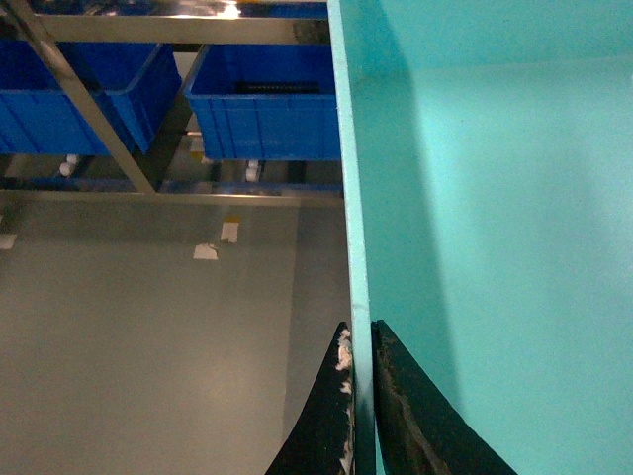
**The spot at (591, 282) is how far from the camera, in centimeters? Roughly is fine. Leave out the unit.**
18

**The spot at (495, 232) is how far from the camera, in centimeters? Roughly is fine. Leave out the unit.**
20

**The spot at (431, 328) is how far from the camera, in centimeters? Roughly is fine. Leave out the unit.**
18

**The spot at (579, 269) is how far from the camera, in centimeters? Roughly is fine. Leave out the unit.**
19

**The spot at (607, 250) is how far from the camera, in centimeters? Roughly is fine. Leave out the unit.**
19

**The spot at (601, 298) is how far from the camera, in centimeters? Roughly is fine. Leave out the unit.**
18

